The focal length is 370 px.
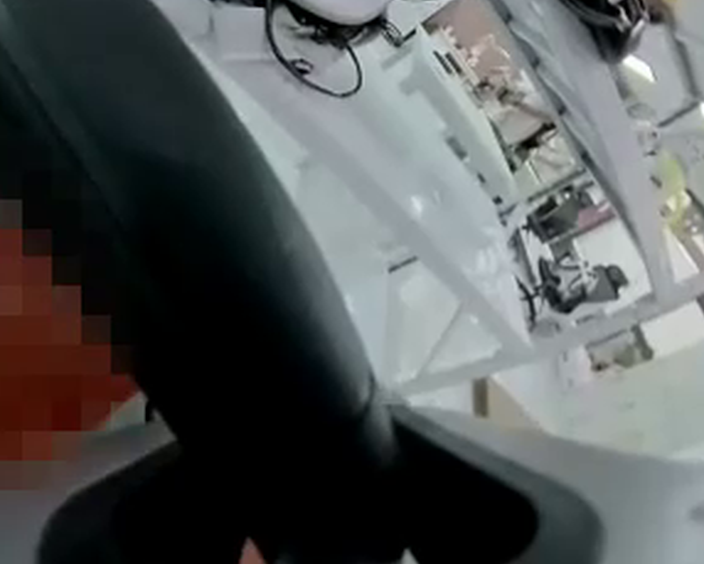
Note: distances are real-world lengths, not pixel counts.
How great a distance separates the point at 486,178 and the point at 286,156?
2.423 ft

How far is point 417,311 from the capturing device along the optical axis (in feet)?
5.18

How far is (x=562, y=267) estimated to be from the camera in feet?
12.36

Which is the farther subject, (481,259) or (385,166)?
(481,259)

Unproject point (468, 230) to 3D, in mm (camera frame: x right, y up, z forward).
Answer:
(290, 123, 897)

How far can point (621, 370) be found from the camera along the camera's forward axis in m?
3.27

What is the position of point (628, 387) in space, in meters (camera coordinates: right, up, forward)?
(2.594, -1.054, 3.119)

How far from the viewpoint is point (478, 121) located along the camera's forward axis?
1.29 metres

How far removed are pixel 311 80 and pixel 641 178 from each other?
0.58m

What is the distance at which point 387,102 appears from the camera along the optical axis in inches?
33.79

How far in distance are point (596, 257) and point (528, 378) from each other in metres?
2.40

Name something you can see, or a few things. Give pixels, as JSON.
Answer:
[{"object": "black curved hose handle", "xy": [107, 136]}]

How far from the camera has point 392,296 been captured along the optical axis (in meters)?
1.47

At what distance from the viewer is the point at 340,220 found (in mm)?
1389

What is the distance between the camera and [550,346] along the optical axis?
896 millimetres

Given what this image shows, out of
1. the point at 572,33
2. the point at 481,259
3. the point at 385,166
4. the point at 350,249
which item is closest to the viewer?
the point at 572,33

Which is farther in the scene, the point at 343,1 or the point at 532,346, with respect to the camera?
the point at 532,346

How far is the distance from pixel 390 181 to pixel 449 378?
645 mm
